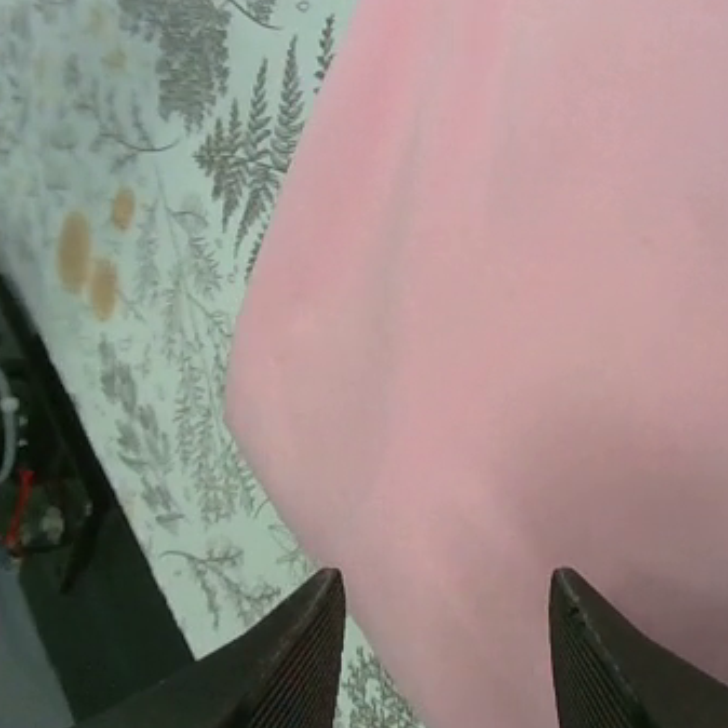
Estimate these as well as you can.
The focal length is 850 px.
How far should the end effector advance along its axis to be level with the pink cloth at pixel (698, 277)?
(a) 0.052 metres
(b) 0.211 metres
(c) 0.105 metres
(a)
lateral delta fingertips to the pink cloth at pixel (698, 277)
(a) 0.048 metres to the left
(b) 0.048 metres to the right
(b)
